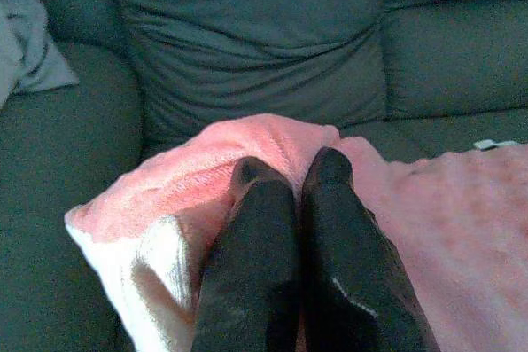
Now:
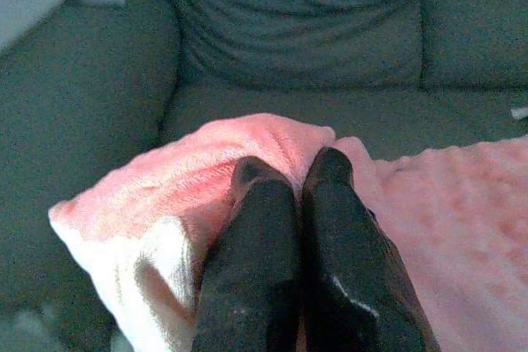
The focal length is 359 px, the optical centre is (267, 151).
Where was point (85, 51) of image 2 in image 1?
[41, 159]
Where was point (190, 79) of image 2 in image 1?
[156, 138]
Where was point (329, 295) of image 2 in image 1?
on the gripper
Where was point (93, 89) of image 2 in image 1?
[54, 207]
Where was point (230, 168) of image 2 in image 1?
moved
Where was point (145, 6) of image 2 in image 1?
[102, 76]
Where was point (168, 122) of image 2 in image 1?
hidden
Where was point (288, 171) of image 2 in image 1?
moved
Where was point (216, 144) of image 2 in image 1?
moved
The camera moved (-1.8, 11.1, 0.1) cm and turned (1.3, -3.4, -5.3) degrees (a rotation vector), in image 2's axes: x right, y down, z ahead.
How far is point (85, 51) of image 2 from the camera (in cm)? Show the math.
In image 1: (41, 159)
Lens distortion: small
Corrected for the turn = (41, 159) rotated by (-1.3, 3.4, 5.3) degrees = (70, 147)
Disparity in y = 147 − 51 = 96 px
Pixels from centre = 147 − 151 = -4 px
Depth = (focal length × move down − pixels from centre × move ahead) / disparity = (359 × 11.1 − (-4) × 0.1) / 96 = (3984.9 − (-0.4)) / 96 = 3985.3 / 96 = 41.5 cm
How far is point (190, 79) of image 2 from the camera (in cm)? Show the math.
In image 1: (156, 138)
Lens distortion: small
Corrected for the turn = (156, 138) rotated by (-1.3, 3.4, 5.3) degrees = (180, 137)
Disparity in y = 137 − 79 = 58 px
Pixels from centre = 137 − 151 = -14 px
Depth = (focal length × move down − pixels from centre × move ahead) / disparity = (359 × 11.1 − (-14) × 0.1) / 58 = (3984.9 − (-1.4)) / 58 = 3986.3 / 58 = 68.7 cm
